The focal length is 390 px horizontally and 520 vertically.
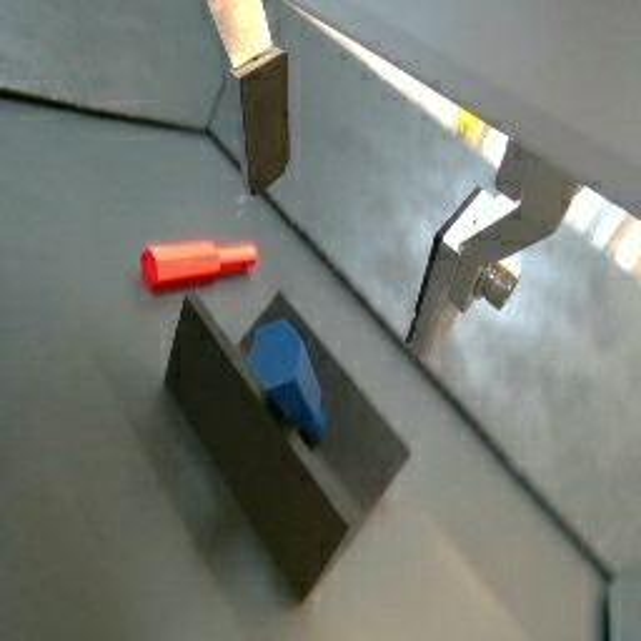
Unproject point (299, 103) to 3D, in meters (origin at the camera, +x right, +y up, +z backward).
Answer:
(-0.018, 0.212, -0.504)

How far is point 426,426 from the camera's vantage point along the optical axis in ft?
1.074

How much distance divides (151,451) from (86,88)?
325 millimetres

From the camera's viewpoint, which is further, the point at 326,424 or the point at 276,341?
the point at 326,424

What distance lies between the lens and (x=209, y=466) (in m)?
0.209

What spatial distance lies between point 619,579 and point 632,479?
0.218ft

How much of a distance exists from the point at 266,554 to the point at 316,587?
0.028m

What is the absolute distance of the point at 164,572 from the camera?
0.545ft

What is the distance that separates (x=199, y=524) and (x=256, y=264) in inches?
8.33

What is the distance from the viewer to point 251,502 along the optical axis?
0.198 m

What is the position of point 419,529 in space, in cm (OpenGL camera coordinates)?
(6.9, -10.0, -25.1)

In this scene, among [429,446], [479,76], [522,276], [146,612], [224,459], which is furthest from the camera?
[522,276]

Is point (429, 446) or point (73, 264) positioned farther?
point (429, 446)

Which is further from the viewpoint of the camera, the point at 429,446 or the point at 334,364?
the point at 429,446

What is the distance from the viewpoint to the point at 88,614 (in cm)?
14.5

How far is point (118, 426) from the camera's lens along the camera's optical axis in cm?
19.8

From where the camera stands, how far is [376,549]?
0.740ft

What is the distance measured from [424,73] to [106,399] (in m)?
0.196

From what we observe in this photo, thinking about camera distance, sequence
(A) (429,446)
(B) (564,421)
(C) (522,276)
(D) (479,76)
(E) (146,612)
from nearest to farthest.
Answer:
1. (D) (479,76)
2. (E) (146,612)
3. (A) (429,446)
4. (B) (564,421)
5. (C) (522,276)

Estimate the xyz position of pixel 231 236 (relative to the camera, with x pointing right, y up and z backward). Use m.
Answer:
(-0.078, 0.063, -0.377)

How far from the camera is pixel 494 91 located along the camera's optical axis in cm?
6.6

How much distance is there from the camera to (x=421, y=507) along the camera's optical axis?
0.265m

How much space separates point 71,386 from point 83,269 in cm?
8.1
